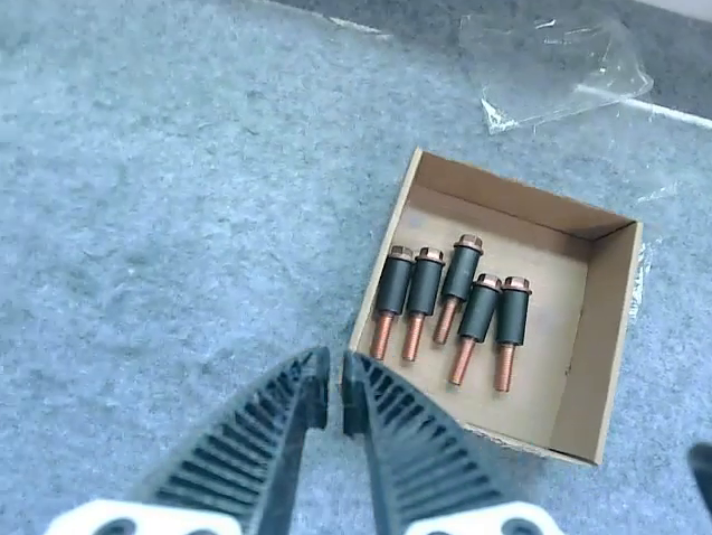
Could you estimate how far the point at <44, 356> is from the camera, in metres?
It's 0.311 metres away.
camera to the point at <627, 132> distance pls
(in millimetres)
The depth is 378 millimetres.
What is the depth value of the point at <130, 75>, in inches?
Looks like 14.2 inches.
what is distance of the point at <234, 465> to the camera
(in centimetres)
Estimated at 8.9 centimetres.
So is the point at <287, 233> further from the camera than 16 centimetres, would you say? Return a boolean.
true
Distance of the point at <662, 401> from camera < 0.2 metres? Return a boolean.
false
